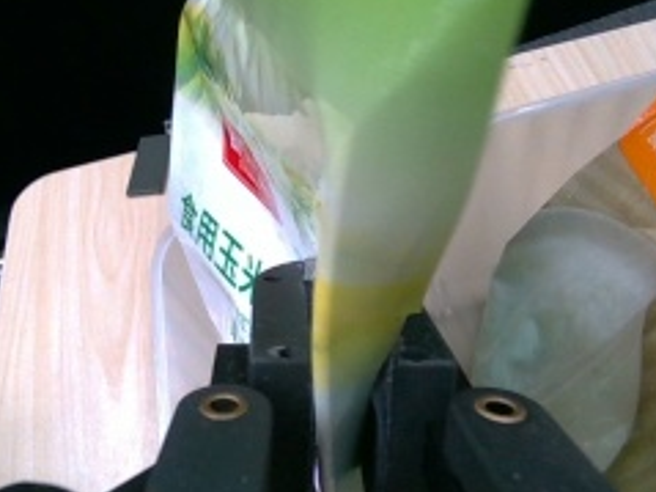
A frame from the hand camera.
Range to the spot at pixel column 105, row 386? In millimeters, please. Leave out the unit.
255
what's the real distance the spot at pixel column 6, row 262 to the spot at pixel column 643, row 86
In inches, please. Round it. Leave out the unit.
12
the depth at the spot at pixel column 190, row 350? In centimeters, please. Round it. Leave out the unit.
17
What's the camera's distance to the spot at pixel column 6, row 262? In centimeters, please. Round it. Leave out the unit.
30
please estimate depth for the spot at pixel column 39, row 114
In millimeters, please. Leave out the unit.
885
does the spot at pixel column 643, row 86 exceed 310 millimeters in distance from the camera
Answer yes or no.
No
